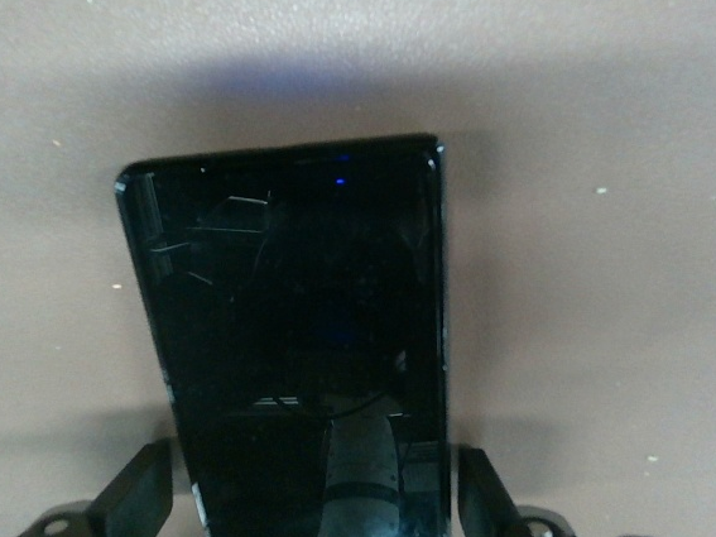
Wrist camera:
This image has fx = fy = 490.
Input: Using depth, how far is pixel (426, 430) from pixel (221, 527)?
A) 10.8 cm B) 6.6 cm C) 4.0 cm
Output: B) 6.6 cm
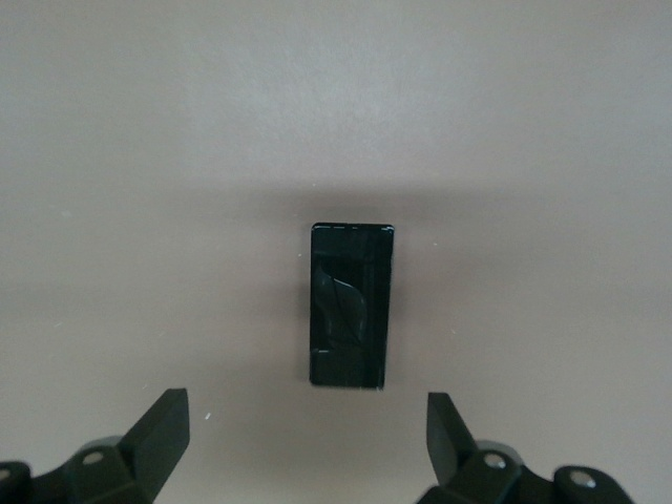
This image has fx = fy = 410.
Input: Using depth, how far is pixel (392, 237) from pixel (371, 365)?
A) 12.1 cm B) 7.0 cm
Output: A) 12.1 cm
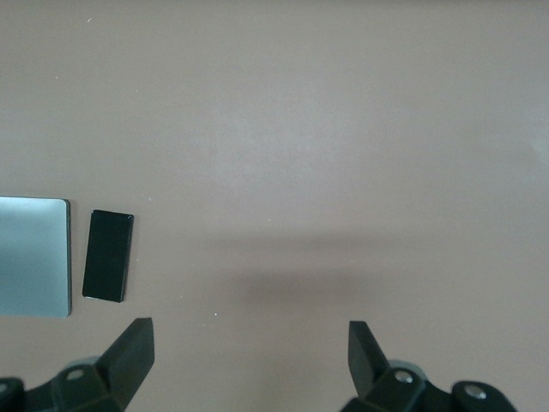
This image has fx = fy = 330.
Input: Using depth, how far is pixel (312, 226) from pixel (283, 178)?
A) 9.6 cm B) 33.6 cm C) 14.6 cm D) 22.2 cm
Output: A) 9.6 cm
